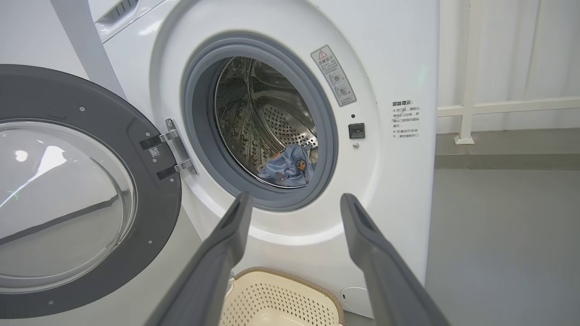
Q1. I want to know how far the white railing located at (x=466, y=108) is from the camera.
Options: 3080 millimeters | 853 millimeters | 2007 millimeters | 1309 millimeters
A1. 853 millimeters

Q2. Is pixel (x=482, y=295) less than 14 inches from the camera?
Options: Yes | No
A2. No

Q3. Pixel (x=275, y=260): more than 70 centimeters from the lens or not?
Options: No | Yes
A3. No

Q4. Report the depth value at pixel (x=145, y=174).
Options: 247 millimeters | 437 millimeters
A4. 437 millimeters

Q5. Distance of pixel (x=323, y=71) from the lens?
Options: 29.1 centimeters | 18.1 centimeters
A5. 29.1 centimeters

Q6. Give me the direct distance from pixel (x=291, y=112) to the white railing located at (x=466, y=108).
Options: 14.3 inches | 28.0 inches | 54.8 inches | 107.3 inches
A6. 28.0 inches

